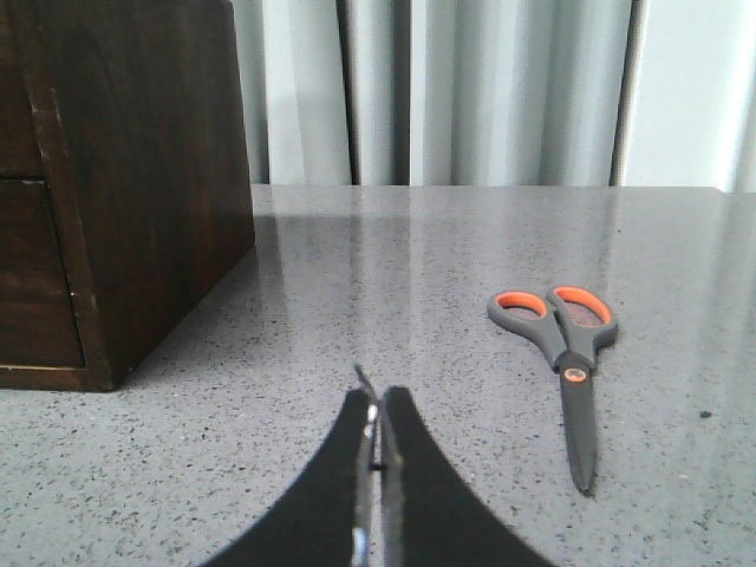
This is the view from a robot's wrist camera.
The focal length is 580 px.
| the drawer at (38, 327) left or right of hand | left |
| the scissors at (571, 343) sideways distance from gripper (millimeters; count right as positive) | +110 |
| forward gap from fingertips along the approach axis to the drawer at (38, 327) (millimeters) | 169 |
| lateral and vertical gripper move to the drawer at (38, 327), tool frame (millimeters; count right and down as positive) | (-172, +59) |
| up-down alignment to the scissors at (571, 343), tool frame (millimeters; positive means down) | +84 |
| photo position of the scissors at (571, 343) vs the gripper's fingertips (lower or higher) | higher |
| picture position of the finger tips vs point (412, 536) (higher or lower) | higher |
